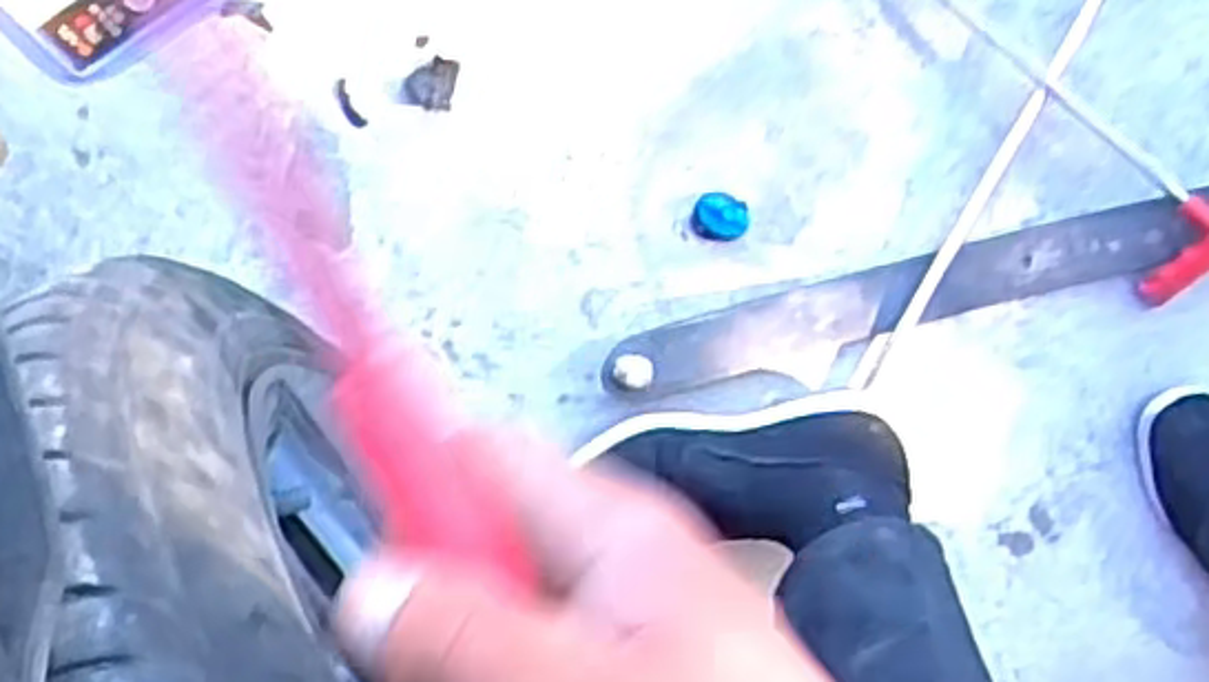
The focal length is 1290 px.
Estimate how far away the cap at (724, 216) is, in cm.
98.6
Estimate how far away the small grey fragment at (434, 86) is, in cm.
96.6
